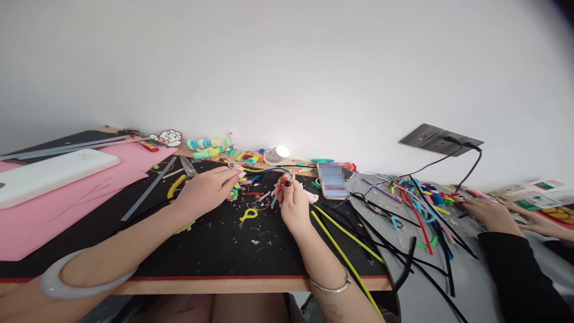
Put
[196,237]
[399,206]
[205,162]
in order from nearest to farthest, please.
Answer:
[196,237] < [205,162] < [399,206]

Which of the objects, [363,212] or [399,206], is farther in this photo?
[399,206]

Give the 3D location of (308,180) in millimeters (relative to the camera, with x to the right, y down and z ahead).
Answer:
(68, 77, 442)

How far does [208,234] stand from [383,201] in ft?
1.578

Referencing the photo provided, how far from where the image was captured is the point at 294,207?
9.86 inches

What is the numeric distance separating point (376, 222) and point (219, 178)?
406 mm

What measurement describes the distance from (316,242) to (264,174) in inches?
9.19

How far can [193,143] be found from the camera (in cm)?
39.6

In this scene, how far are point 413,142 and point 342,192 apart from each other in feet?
1.045

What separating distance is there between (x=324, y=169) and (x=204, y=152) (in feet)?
1.147

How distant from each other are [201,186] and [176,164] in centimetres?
19.7

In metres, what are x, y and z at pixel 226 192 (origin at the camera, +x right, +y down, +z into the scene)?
(-0.104, 0.071, 0.243)

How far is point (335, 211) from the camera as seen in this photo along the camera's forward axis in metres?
0.366

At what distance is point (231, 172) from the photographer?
0.256 m

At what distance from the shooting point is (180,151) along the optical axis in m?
0.394

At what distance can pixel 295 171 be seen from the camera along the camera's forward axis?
467mm

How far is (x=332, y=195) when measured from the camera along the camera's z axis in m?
0.387

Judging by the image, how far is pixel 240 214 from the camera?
28.7 cm

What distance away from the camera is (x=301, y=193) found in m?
0.269

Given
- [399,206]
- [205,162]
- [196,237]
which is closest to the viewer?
[196,237]

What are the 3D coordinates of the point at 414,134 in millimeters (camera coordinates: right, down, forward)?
(383, -111, 425)

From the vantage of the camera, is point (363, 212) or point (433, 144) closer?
point (363, 212)
